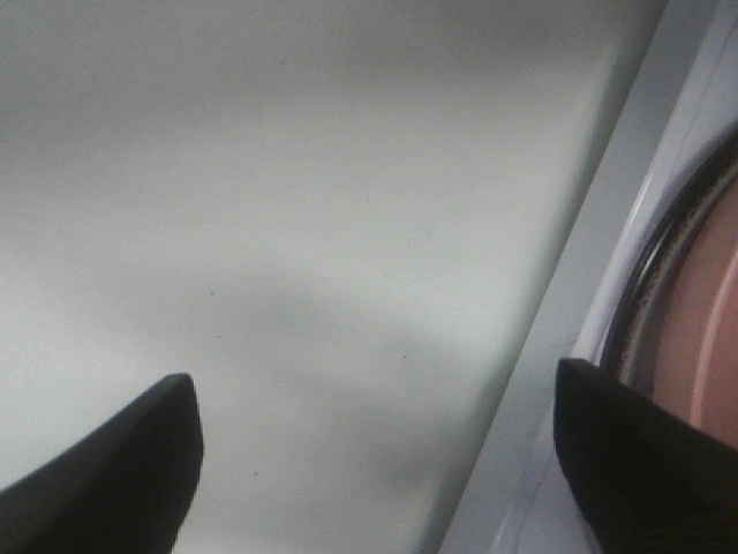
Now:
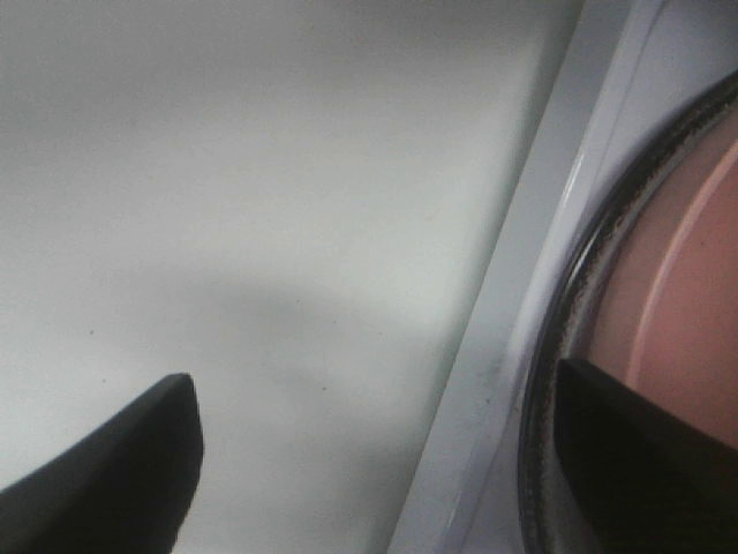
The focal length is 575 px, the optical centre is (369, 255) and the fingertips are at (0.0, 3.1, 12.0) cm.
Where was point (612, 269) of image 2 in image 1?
[678, 270]
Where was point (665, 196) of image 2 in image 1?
out of view
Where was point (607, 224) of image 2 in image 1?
[679, 218]
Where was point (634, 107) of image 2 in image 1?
[709, 111]
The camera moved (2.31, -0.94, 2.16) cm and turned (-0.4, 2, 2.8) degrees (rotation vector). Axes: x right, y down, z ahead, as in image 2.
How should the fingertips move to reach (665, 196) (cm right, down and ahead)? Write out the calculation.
Match in image 1: out of view, so can't triangulate
Depth ≈ 14.6 cm
Right of the camera = (x - centre x) * depth / focal length = (665 - 369) * 14.6 / 575 = 7.5 cm
Down from the camera = (y - centre y) * depth / focal length = (196 - 255) * 14.6 / 575 = -1.5 cm
From the fingertips = (right, down, depth) - fingertips = (7.5, -1.5, 14.6) - (0.0, 3.1, 12.0) = (7.5, -4.6, 2.6) cm
If I closed now, would that point be between the fingertips? no
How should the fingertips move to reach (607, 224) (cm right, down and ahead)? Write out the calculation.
Match in image 1: (679, 218)
Lens distortion: small
Without the rotation = (679, 218) rotated by (0.4, -2, -2.8) degrees = (652, 200)
Shift in x = 652 - 607 = 45 px
Pixels from centre = 652 - 369 = 283 px
Depth = (focal length * move right - pixels from centre * move ahead) / shift = (575 * 2.31 - 283 * 2.16) / 45 = (1328.25 - 611.28) / 45 = 716.97 / 45 = 15.9 cm
Right of the camera = (x - centre x) * depth / focal length = (607 - 369) * 15.9 / 575 = 6.6 cm
Down from the camera = (y - centre y) * depth / focal length = (224 - 255) * 15.9 / 575 = -0.9 cm
From the fingertips = (right, down, depth) - fingertips = (6.6, -0.9, 15.9) - (0.0, 3.1, 12.0) = (6.6, -4.0, 3.9) cm
If I closed now, would that point be between the fingertips? no
